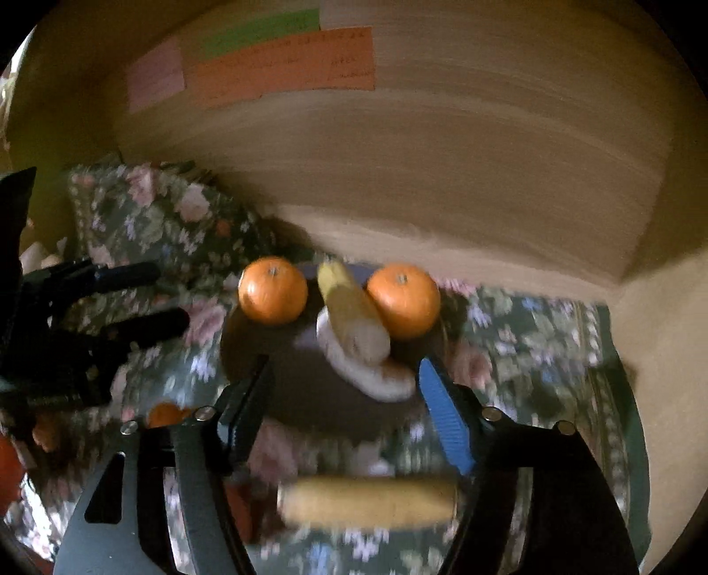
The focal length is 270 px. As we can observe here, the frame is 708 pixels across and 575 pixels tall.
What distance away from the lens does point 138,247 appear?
254mm

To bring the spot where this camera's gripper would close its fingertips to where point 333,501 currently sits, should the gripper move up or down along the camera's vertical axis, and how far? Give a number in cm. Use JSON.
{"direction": "down", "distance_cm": 7.9}

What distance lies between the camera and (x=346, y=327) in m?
0.18

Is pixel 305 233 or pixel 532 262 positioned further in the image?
pixel 305 233

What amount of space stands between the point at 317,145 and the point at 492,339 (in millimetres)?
258

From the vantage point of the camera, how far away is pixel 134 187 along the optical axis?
0.22m

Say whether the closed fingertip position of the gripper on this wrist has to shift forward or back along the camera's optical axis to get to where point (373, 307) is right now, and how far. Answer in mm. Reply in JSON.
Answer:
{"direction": "forward", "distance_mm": 66}

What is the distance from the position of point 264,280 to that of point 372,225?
5.30 inches

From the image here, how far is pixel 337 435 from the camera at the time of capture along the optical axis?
7.05 inches

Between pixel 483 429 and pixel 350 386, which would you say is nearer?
pixel 483 429

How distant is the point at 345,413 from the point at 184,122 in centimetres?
39.0

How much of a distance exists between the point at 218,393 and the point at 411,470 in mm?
168

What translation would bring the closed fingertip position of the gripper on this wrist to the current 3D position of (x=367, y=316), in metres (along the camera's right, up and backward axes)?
(0.012, 0.021, -0.050)

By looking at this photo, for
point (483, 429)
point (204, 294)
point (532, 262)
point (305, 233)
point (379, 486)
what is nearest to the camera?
point (483, 429)

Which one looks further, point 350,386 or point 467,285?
point 467,285

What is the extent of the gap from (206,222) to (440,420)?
0.30m

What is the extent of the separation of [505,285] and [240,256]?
0.31 m

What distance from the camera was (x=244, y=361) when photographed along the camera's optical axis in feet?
0.70

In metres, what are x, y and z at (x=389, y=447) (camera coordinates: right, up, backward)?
(0.031, -0.111, -0.172)

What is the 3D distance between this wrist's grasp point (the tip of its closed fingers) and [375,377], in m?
0.07

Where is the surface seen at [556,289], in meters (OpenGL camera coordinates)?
(0.245, 0.004, -0.250)

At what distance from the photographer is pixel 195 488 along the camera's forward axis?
1.75 inches

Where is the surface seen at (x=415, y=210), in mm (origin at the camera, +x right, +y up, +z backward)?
(70, 84, -264)

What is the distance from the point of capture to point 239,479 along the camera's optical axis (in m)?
0.15

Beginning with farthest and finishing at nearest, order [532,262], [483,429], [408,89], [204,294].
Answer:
[204,294]
[532,262]
[408,89]
[483,429]

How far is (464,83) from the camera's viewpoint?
0.529 ft

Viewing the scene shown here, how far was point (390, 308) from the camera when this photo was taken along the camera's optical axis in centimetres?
20.9
